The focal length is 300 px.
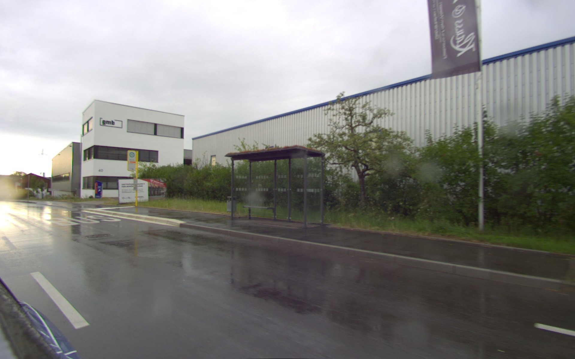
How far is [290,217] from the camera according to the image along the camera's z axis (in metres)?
12.1

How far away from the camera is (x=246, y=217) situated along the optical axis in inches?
511

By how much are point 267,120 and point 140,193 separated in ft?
37.7

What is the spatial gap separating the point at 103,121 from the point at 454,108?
3929cm

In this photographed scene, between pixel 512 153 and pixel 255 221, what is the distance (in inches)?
322

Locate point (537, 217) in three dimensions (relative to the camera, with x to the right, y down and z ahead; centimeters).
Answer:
(608, 91, 716)

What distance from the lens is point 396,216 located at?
10729mm

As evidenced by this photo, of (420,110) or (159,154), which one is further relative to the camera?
(159,154)

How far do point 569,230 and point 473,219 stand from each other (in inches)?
75.3

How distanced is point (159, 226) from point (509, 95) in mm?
13744

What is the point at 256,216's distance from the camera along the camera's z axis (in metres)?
12.9

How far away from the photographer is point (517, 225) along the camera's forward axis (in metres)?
7.42

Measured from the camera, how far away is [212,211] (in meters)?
14.9

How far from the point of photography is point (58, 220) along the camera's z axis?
14.1 m

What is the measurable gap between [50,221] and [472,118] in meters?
18.4

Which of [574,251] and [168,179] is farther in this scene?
[168,179]

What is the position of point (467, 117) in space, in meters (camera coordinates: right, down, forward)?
(7.06, -2.28, 11.47)

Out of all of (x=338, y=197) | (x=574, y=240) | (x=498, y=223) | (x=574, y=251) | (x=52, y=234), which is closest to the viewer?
(x=574, y=251)

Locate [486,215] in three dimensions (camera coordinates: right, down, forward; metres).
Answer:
(5.47, 0.96, 8.03)

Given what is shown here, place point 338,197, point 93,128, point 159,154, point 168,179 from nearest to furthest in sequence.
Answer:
point 338,197 < point 168,179 < point 93,128 < point 159,154

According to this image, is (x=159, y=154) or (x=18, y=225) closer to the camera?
(x=18, y=225)

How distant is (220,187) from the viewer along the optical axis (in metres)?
17.9

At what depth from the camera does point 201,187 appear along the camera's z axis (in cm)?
2022
